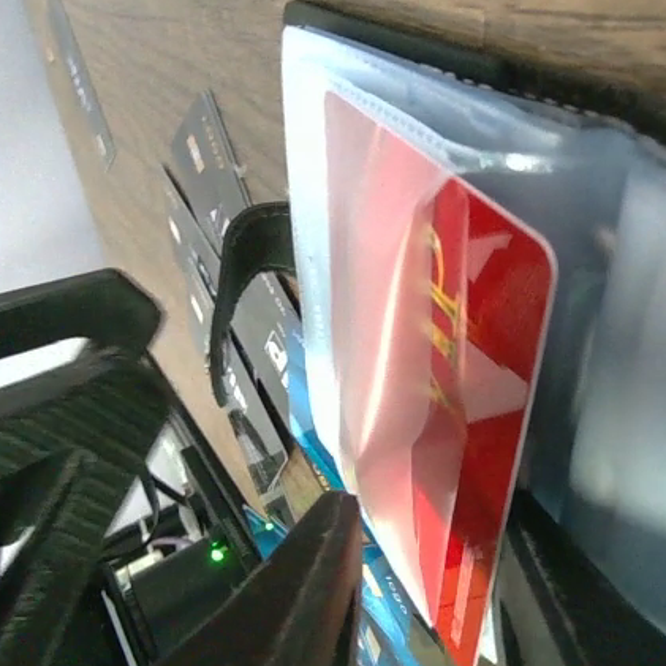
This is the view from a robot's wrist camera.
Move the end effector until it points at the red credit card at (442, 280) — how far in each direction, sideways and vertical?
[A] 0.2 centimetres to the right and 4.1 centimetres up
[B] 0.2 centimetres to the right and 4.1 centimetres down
A
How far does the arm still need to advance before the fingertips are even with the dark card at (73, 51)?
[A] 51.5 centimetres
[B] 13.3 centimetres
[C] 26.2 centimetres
C
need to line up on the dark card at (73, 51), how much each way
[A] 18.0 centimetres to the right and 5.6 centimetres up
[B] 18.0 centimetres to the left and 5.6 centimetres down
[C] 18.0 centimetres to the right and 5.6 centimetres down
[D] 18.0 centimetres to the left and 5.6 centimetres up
D
